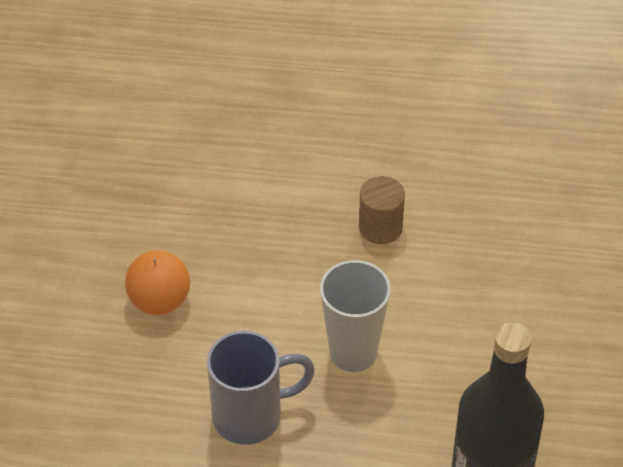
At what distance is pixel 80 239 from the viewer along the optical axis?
6.136 ft

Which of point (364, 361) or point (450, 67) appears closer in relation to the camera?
point (364, 361)

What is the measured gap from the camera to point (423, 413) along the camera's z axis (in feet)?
5.677

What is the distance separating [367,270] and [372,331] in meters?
0.061

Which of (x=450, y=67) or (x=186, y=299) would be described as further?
(x=450, y=67)

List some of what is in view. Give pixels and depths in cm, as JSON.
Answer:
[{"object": "cylinder", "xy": [382, 209], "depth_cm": 181.9}, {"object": "cup", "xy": [354, 297], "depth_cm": 174.6}]

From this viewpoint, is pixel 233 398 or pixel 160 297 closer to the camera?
pixel 233 398

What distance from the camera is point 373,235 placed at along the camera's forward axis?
1855 millimetres

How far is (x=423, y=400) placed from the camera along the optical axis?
1.740 meters

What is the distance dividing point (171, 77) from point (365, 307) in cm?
43.5

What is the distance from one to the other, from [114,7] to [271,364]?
23.95 inches

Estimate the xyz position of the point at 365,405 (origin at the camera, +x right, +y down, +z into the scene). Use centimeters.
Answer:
(5.5, 17.5, 173.7)

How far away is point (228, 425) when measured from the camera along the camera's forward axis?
168.8 cm

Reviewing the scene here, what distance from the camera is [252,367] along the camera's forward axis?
171.7 cm

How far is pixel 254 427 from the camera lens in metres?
1.685

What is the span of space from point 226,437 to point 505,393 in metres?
0.358

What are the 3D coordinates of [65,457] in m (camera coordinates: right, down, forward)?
(-0.245, 0.224, 1.700)

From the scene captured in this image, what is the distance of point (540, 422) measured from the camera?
150.1cm
